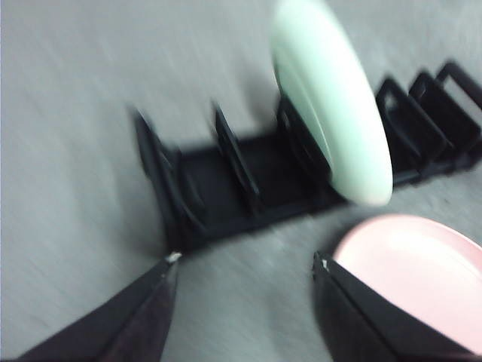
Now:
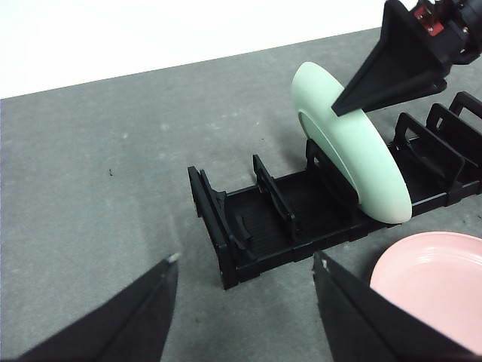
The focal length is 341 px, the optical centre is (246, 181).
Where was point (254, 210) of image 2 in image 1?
[211, 174]
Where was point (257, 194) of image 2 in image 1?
[215, 156]
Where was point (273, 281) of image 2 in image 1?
[226, 258]
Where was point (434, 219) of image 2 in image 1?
[403, 200]
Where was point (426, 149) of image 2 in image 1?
[405, 123]
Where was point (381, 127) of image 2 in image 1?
hidden
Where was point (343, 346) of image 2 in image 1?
on the gripper
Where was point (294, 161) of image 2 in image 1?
[260, 121]
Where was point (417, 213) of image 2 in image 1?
hidden
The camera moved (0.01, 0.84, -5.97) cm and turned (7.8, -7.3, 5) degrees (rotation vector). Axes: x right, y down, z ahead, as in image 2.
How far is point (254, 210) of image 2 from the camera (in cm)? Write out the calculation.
Match in image 1: (211, 174)
Lens distortion: small
Without the rotation = (211, 174) rotated by (-7.8, 7.3, -5) degrees = (256, 222)
Disparity in y = 222 - 210 = 12 px
Pixels from centre = 222 - 181 = 41 px
Depth = (focal length * move down - pixels from centre * move ahead) / disparity = (341 * 0.84 - 41 * (-5.97)) / 12 = (286.44 - (-244.77)) / 12 = 531.21 / 12 = 44.3 cm
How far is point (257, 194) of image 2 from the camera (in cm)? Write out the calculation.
Match in image 1: (215, 156)
Lens distortion: small
Without the rotation = (215, 156) rotated by (-7.8, 7.3, -5) degrees = (259, 203)
Disparity in y = 203 - 194 = 9 px, too small to triangulate
Estimated depth ≈ 44.4 cm
